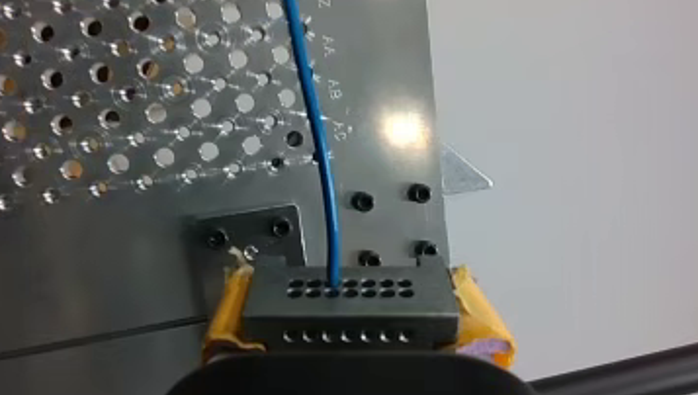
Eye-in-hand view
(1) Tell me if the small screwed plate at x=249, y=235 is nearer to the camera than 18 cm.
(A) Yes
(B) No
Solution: (B)
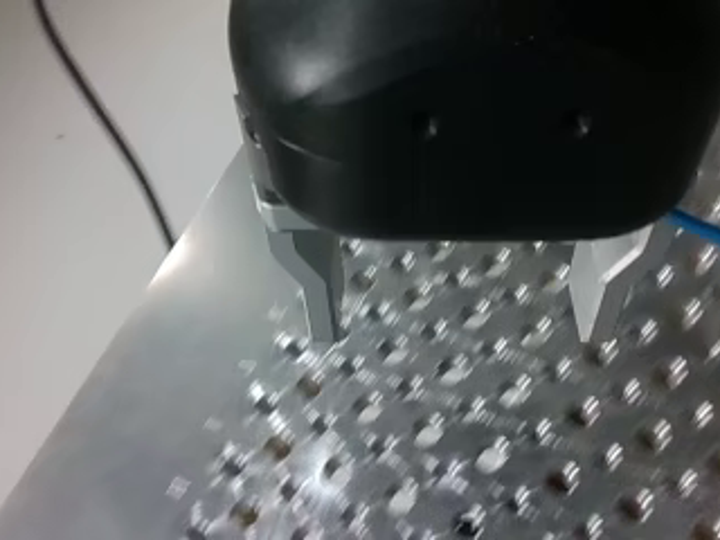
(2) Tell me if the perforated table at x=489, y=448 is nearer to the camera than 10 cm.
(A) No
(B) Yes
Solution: (A)
